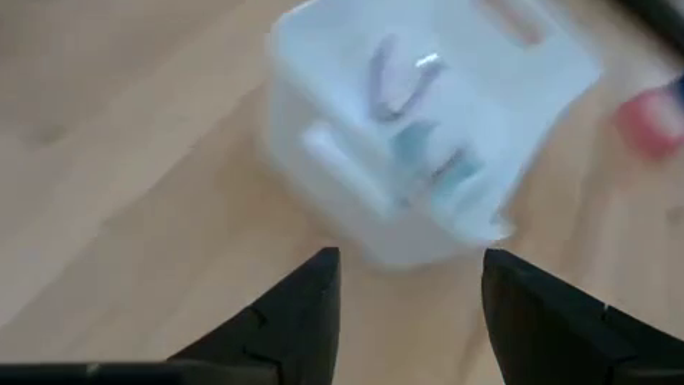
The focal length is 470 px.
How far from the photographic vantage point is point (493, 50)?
1.098ft

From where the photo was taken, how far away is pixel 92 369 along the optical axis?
37 millimetres

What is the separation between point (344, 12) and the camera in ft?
0.839

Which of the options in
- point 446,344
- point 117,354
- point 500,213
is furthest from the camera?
point 500,213

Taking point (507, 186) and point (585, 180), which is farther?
point (585, 180)

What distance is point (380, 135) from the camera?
0.978ft

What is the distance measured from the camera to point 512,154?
1.023 ft

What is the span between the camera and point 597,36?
0.470 metres

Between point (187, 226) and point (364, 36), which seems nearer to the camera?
point (187, 226)

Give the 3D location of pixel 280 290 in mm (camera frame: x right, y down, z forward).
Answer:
(-11, 17, 82)

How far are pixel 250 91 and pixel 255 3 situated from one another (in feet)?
0.239

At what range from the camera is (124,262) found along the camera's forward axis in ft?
0.710

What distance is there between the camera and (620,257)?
0.340 m

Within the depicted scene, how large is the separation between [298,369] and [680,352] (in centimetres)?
5.1

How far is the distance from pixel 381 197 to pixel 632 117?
0.331m

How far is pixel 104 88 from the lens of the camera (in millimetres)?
247

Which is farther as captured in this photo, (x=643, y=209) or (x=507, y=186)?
(x=643, y=209)

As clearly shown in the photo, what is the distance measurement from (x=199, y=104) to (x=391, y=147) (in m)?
0.117

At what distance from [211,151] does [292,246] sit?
0.221ft

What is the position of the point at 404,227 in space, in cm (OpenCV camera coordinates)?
(3.0, 1.7, 22.0)

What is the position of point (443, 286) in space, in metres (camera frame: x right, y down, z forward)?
(0.060, 0.055, 0.273)

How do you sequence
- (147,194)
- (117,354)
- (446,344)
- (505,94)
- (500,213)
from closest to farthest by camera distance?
(117,354), (147,194), (446,344), (500,213), (505,94)

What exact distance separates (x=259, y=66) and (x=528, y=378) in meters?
0.251
